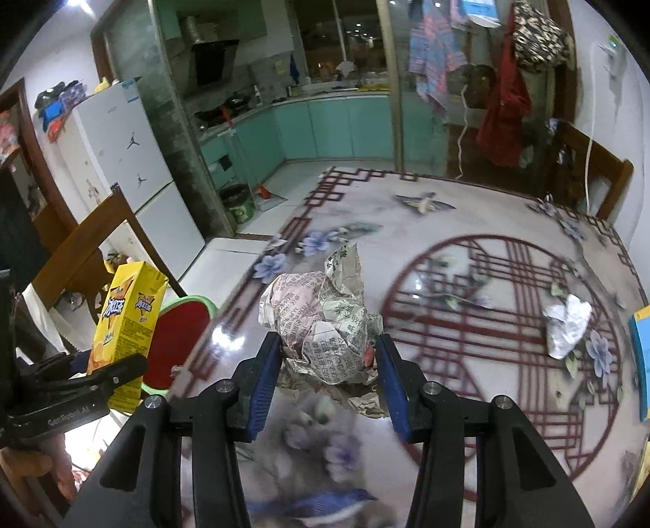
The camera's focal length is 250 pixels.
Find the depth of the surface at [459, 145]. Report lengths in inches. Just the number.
32.8

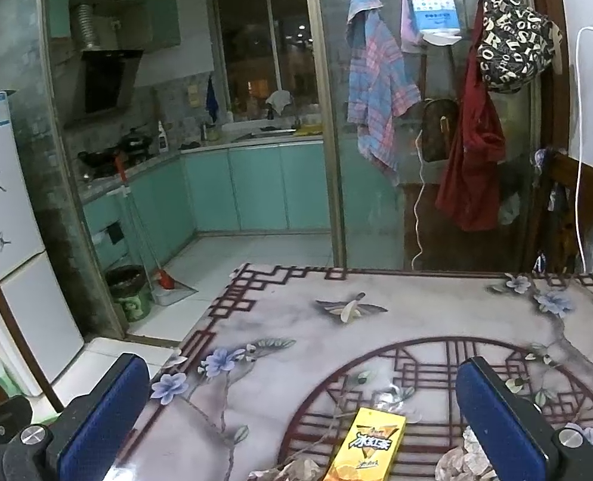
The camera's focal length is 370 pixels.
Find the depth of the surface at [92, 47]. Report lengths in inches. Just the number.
81.1

